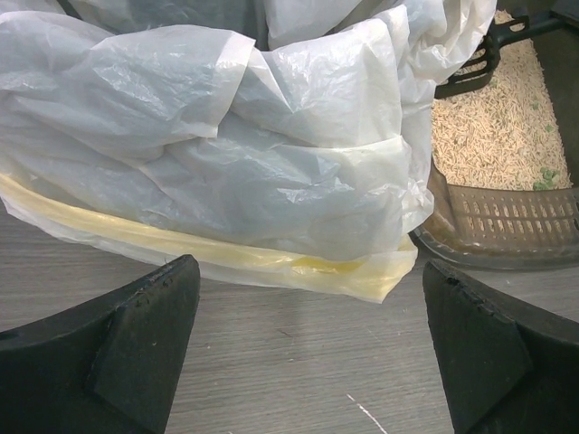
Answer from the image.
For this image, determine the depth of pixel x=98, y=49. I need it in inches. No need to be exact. about 4 inches
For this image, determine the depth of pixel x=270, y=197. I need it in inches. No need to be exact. about 6 inches
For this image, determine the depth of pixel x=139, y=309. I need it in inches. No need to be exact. about 4 inches
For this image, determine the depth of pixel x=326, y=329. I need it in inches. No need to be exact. about 14 inches
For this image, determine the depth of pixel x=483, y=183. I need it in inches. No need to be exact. about 16 inches
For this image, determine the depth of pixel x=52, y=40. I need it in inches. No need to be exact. about 4 inches
